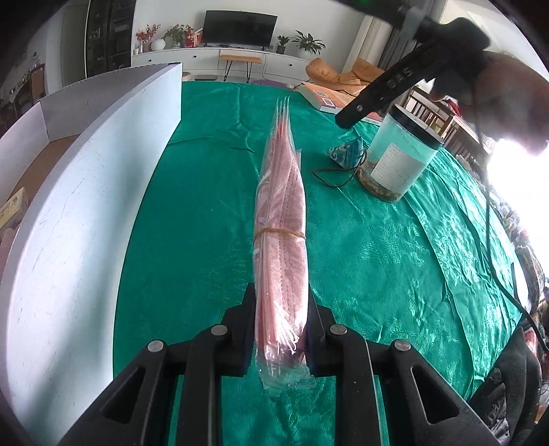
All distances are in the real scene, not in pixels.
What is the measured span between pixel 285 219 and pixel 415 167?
21.5 cm

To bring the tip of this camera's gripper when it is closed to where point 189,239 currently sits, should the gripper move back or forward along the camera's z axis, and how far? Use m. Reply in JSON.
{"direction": "forward", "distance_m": 0.033}

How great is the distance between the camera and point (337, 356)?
66 millimetres

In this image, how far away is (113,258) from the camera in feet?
0.39

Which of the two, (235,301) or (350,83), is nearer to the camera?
(235,301)

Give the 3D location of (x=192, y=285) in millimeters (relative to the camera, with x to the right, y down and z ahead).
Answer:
(-62, 37, 143)

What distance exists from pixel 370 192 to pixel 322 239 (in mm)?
125

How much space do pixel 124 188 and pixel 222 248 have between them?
3.81 inches

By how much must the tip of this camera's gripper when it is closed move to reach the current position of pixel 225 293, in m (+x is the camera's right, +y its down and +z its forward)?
(-0.037, 0.007, 0.016)

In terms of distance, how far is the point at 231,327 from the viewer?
0.08 metres

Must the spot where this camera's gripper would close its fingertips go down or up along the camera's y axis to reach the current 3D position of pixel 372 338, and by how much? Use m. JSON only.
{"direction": "down", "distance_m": 0.052}

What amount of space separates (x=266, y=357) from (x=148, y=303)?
102 millimetres

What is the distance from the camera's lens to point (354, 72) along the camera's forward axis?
5.647ft

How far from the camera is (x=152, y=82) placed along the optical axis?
0.13 metres

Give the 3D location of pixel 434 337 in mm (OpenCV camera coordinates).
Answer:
(166, 109, 159)

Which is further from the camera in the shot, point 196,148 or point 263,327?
point 196,148

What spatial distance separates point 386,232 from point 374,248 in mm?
37

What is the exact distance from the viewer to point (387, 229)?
23.1cm

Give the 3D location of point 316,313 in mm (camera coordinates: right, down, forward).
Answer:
(17, 34, 88)

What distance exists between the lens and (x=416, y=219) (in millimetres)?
263

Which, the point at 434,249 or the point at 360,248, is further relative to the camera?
the point at 434,249

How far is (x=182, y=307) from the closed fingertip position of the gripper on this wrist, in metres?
0.07

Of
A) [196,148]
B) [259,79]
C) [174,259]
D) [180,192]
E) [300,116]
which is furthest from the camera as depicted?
[259,79]

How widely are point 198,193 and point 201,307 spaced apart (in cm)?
11.0

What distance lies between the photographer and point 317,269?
6.97 inches

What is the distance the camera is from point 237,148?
24.9 cm

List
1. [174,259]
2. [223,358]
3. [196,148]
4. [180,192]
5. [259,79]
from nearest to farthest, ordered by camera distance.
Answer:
1. [223,358]
2. [174,259]
3. [180,192]
4. [196,148]
5. [259,79]
